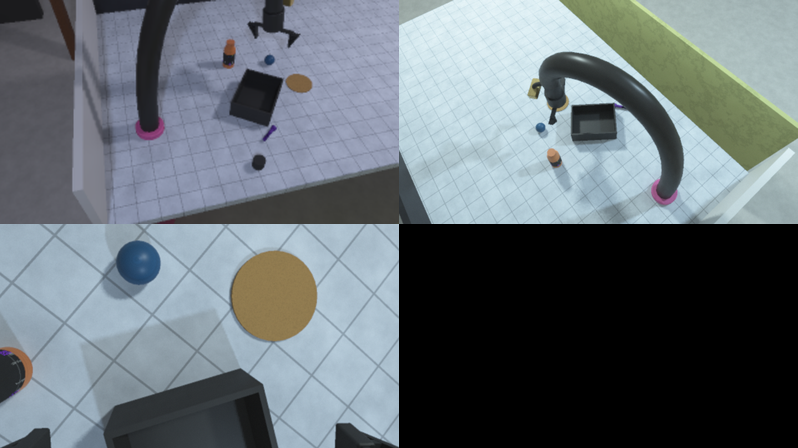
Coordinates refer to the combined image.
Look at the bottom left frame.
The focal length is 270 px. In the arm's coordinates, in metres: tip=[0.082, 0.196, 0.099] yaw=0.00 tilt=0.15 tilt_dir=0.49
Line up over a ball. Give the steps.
Ball: at (138, 262)
Where the gripper would land: (170, 359)
Gap right in the picture ≈ -0.028 m
Gap up in the picture ≈ 0.091 m
Picture right, in the arm's axes = (cos(yaw), sin(yaw)) = (cos(0.00), sin(0.00)) = (1.000, 0.000)
Picture up, in the arm's axes = (-sin(yaw), cos(yaw)) = (0.000, 1.000)
Move = gap right * picture right + gap up * picture up = -0.028 * (1.000, 0.000) + 0.091 * (0.000, 1.000) = (-0.028, 0.091) m
Goal = tip + move = (0.082, 0.196) + (-0.028, 0.091) = (0.054, 0.287) m
Length of the move = sqrt((-0.028)^2 + 0.091^2) = 0.095 m
Lined up already (within 0.02 m)? 0.095 >= 0.02, so no
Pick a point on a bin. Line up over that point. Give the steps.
Bin: at (197, 431)
Where the gripper would land: (170, 359)
Gap right in the picture ≈ 0.026 m
Gap up in the picture ≈ -0.074 m
Picture right, in the arm's axes = (cos(yaw), sin(yaw)) = (cos(0.00), sin(0.00)) = (1.000, 0.000)
Picture up, in the arm's axes = (-sin(yaw), cos(yaw)) = (0.000, 1.000)
Move = gap right * picture right + gap up * picture up = 0.026 * (1.000, 0.000) + (-0.074) * (0.000, 1.000) = (0.026, -0.074) m
Goal = tip + move = (0.082, 0.196) + (0.026, -0.074) = (0.108, 0.122) m
Length of the move = sqrt(0.026^2 + (-0.074)^2) = 0.078 m
Lined up already (within 0.02 m)? 0.078 >= 0.02, so no
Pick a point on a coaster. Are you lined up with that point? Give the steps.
Coaster: at (274, 295)
Where the gripper would land: (170, 359)
Gap right in the picture ≈ 0.109 m
Gap up in the picture ≈ 0.063 m
Picture right, in the arm's axes = (cos(yaw), sin(yaw)) = (cos(0.00), sin(0.00)) = (1.000, 0.000)
Picture up, in the arm's axes = (-sin(yaw), cos(yaw)) = (0.000, 1.000)
Move = gap right * picture right + gap up * picture up = 0.109 * (1.000, 0.000) + 0.063 * (0.000, 1.000) = (0.109, 0.063) m
Goal = tip + move = (0.082, 0.196) + (0.109, 0.063) = (0.191, 0.259) m
Length of the move = sqrt(0.109^2 + 0.063^2) = 0.126 m
Lined up (within 0.02 m)? 0.126 >= 0.02, so no
